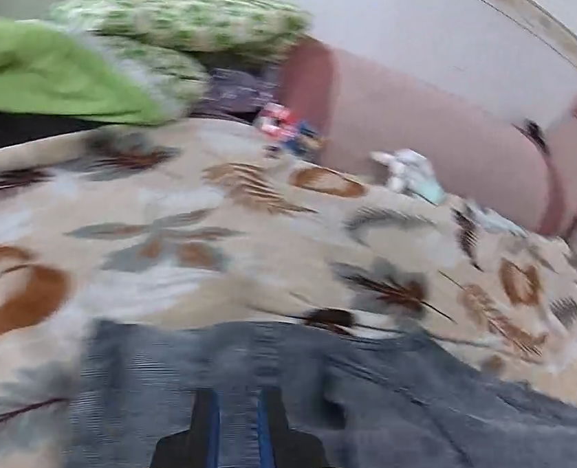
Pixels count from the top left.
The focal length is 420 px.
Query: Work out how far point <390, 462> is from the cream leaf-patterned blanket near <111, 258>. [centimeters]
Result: Roughly 27.7 cm
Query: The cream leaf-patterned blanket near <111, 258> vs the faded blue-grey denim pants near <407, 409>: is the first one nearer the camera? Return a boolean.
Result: False
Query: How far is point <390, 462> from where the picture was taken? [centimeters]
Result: Roughly 22.7 cm
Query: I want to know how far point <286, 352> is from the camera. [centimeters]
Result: Roughly 25.2 cm
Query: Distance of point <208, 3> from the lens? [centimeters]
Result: Roughly 63.9 cm
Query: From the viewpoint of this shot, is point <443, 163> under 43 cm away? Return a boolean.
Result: False
